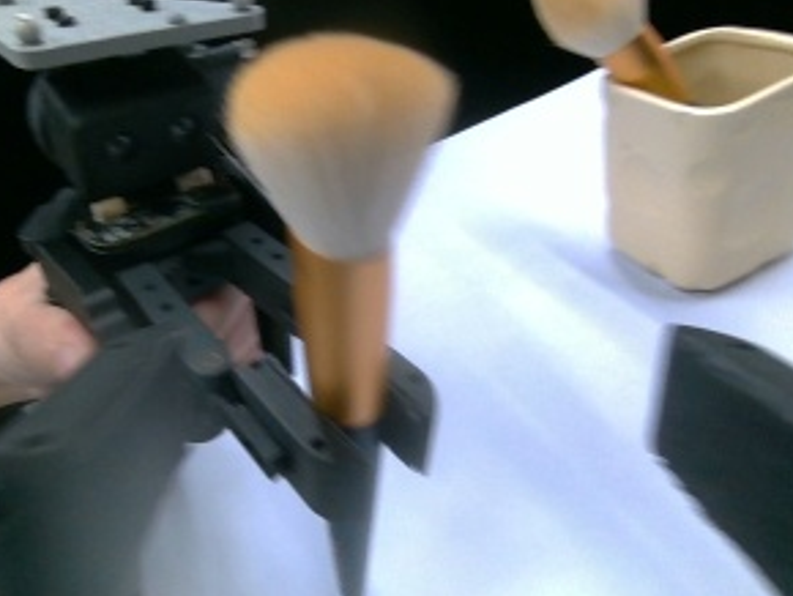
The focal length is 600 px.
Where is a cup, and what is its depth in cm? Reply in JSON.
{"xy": [709, 159], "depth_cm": 26.7}
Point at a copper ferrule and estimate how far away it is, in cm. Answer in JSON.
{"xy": [340, 285], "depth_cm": 10.9}
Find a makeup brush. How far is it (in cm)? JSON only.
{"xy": [594, 20], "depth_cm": 27.6}
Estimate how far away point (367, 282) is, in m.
0.111
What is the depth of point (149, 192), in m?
0.186
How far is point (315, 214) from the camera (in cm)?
9.7
